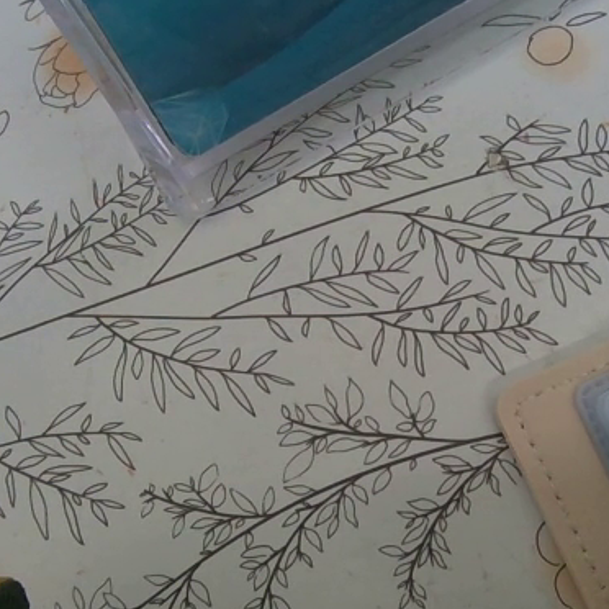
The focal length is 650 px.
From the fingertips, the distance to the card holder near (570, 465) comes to 4 centimeters.
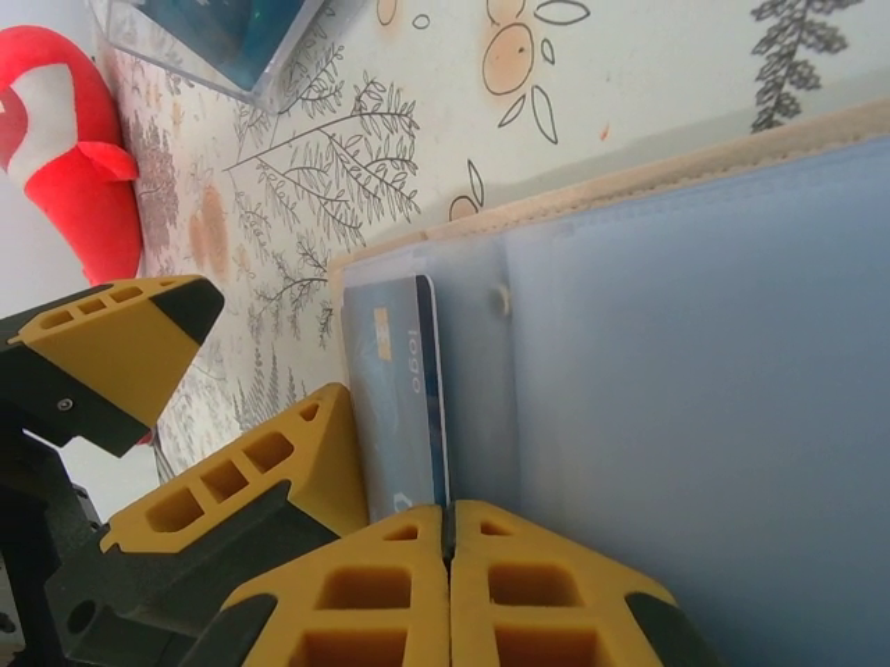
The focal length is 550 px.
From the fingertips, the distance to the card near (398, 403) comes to 3 centimeters.
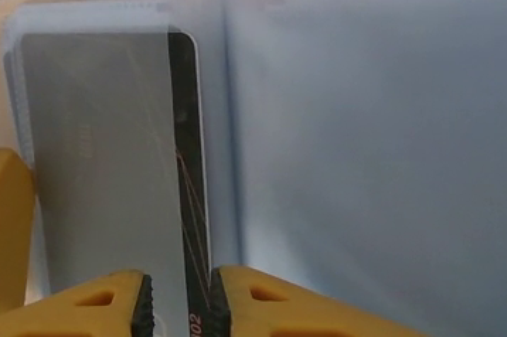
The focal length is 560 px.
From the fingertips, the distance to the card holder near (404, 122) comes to 5 centimeters.
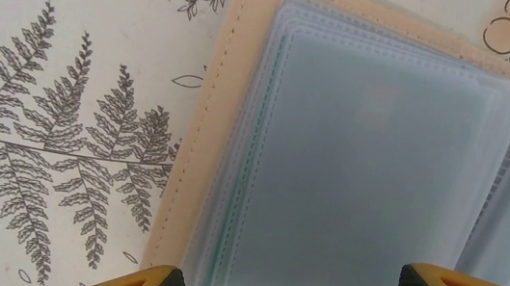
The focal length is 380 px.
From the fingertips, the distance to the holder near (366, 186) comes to 3 centimeters.
